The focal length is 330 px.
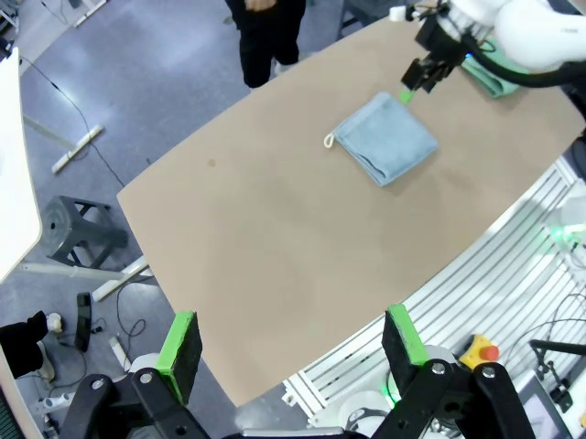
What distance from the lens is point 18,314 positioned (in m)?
1.767

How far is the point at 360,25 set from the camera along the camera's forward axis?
5.835 feet

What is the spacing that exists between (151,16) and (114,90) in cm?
72.0

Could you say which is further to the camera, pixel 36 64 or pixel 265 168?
pixel 36 64

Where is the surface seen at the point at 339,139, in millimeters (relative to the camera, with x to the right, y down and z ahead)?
(107, -195, 724)

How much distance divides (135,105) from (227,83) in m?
0.642

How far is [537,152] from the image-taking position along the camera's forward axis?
660mm

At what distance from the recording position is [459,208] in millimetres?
664

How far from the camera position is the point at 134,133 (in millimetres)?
1872

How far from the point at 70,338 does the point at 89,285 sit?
39.0 cm

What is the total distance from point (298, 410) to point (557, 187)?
1435 millimetres

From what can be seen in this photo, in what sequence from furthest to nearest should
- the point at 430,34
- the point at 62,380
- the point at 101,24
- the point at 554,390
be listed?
the point at 101,24 → the point at 62,380 → the point at 554,390 → the point at 430,34

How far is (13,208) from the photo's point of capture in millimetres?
847

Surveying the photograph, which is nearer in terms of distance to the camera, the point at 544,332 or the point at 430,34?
the point at 430,34

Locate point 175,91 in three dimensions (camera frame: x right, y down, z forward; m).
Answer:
(-0.731, -0.852, 1.890)

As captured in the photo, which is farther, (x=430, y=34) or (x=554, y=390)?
(x=554, y=390)

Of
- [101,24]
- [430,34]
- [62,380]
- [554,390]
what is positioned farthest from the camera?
[101,24]

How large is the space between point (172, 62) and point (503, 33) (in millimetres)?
2125

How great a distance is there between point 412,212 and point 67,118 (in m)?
2.481

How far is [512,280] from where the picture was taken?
74.3 cm

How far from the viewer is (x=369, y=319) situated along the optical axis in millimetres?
644

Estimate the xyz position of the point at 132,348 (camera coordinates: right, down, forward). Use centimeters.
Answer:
(-87.9, 67.8, 160.7)

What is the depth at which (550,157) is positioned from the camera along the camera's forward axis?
652 millimetres
